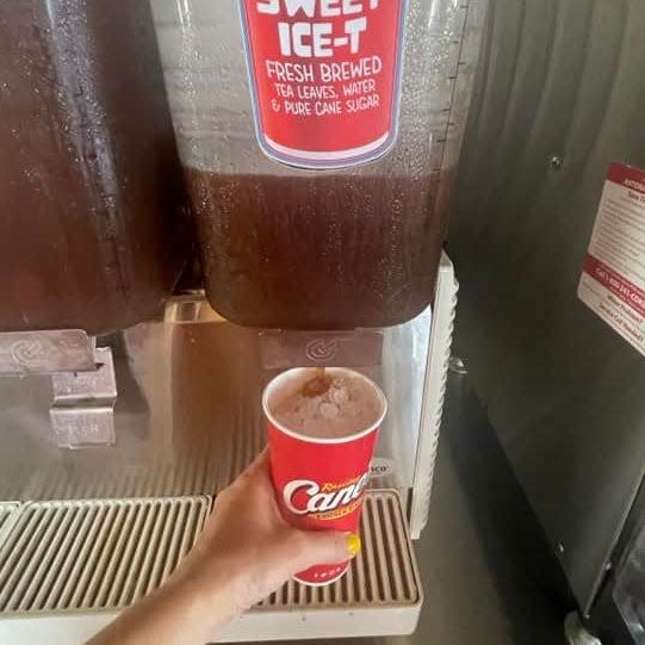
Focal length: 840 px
<question>Let me know the length of the red paper cup. In millimetres, please.</question>
<answer>163 millimetres</answer>
<question>How wide do my fingers need to spread to hold the red paper cup? In millimetres, please.</question>
<answer>72 millimetres</answer>
<question>What distance separates the red paper cup from the camera? In millimetres, please.</question>
<answer>621 millimetres</answer>
<question>What's the depth to the metal bracket near 29,352? In millimetres, please.</question>
<answer>604 millimetres</answer>
